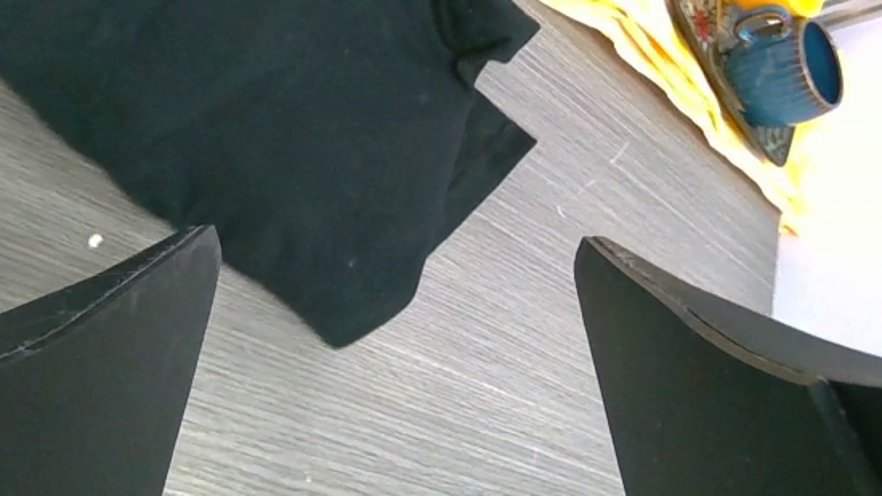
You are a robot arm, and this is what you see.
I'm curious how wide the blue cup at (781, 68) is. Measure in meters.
Looks like 0.091 m.
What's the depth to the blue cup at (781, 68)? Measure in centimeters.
47.8 cm from the camera.
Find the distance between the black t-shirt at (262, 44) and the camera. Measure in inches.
Roughly 10.6 in.
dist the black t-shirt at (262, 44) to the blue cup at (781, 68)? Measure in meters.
Around 0.409 m.
